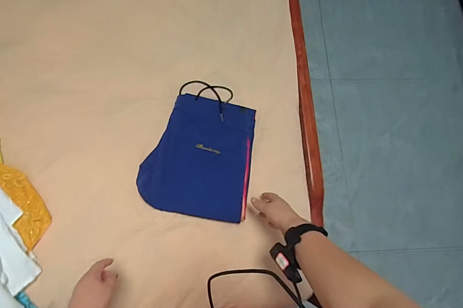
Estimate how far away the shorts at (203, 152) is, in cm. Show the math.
Edges: (206, 82), (182, 215)
Real span ≈ 34.5 cm
Span in the image = √((206 - 182)² + (215 - 82)²) = 135 px
Focal length ≈ 290 px
Distance = focal length × real span / span in the image = 290 × 34.5 / 135 = 74.1 cm
